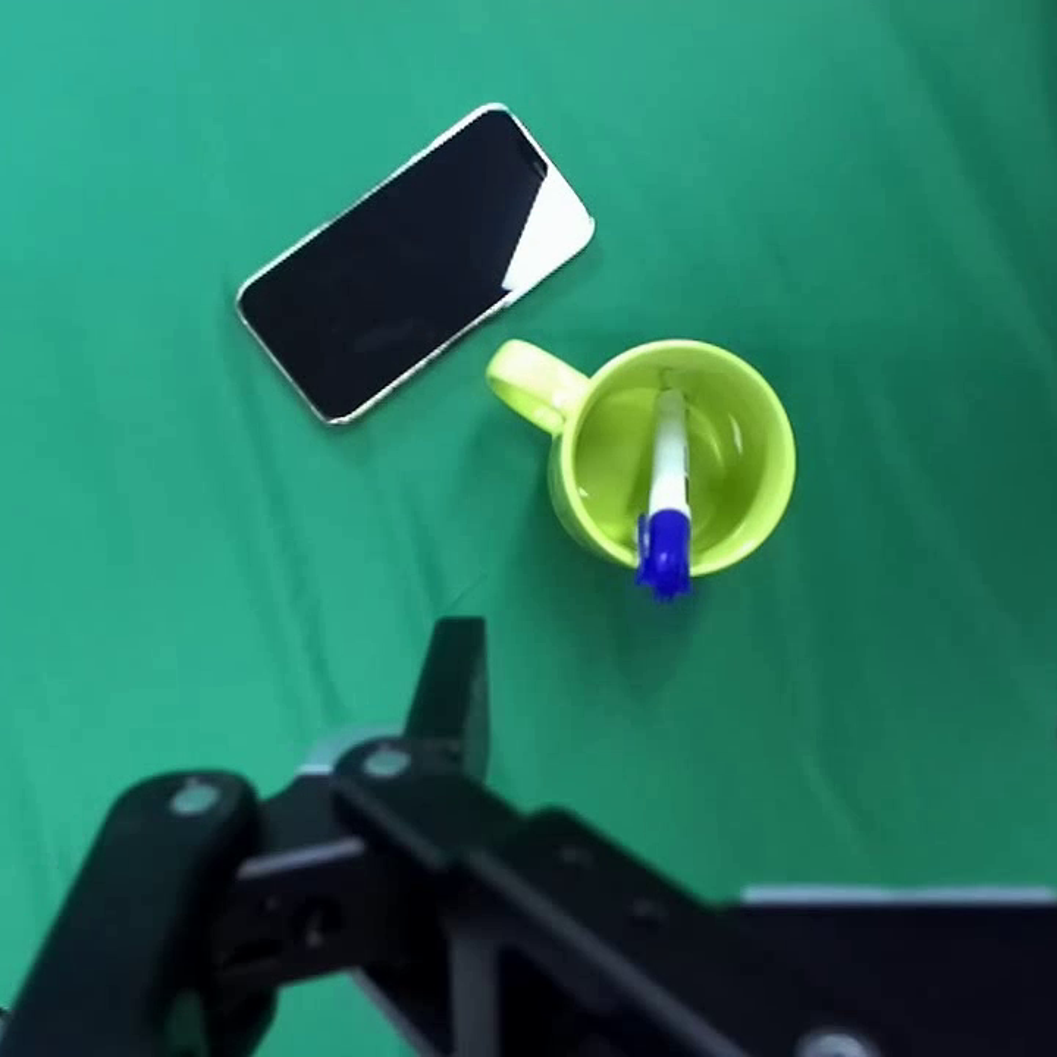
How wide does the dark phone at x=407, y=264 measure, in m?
Close to 0.073 m.

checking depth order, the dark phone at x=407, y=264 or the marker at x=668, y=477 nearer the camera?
It looks like the marker is nearer.

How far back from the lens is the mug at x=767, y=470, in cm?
The mug at x=767, y=470 sits about 40.9 cm away.

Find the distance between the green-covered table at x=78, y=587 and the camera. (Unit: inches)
18.0 in or so.

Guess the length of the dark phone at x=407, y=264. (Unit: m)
It's 0.149 m long.

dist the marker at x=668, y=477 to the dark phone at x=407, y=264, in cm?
About 15.6 cm, straight-line.

